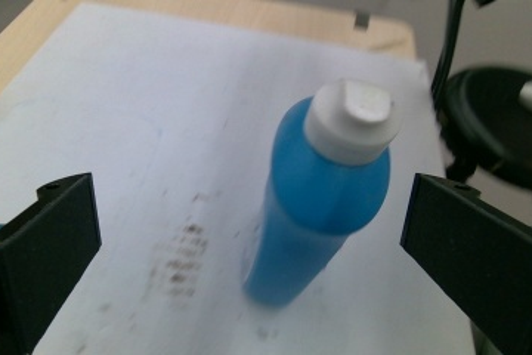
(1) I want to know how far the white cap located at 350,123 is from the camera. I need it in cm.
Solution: 11.7
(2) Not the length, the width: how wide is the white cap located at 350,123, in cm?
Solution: 3.2
